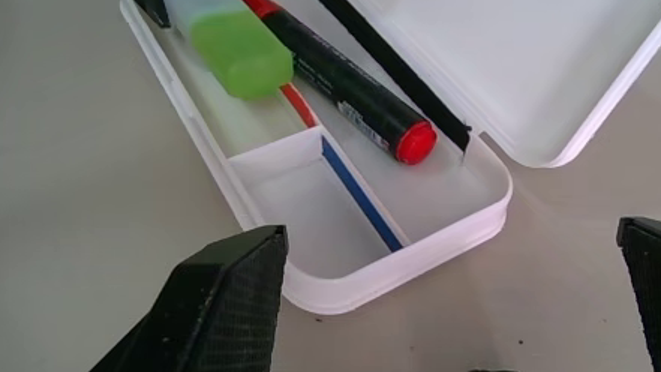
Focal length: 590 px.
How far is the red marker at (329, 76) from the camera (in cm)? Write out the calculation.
Physical span ≈ 1.7 cm
Endpoints: (319, 90), (344, 58)
Span in pixels = √((344 − 319)² + (90 − 58)²) = 41 px
Distance from the camera = focal length × physical span / span in pixels = 590 × 1.7 / 41 = 24.5 cm
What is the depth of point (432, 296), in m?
0.195
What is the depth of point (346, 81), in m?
0.239
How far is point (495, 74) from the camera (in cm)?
22.7
